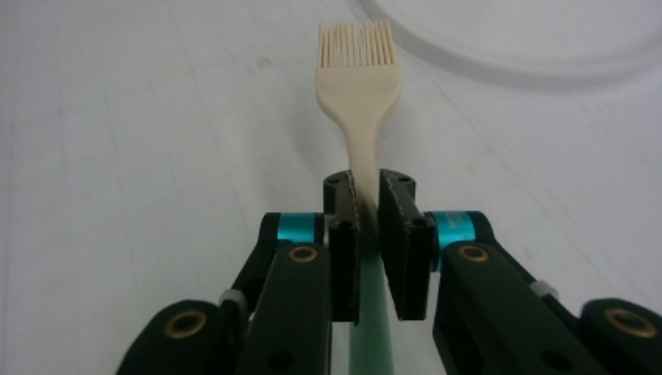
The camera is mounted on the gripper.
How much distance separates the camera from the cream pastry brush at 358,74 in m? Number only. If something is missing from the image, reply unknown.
0.122
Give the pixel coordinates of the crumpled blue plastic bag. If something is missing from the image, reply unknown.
unknown
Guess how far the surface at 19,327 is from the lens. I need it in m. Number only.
0.126
